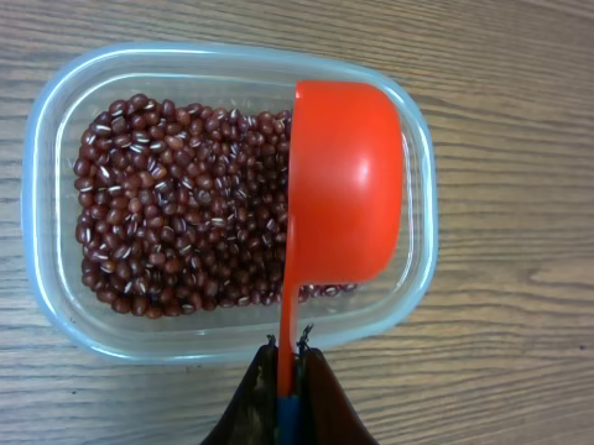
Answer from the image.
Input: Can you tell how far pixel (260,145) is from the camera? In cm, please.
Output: roughly 19.1 centimeters
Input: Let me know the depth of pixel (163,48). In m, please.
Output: roughly 0.142 meters
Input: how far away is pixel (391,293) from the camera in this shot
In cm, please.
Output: roughly 17.9 centimeters
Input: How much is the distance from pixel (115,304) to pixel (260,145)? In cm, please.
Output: roughly 9.4 centimeters
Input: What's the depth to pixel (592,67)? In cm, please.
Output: roughly 32.3 centimeters
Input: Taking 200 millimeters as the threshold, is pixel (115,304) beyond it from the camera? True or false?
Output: false
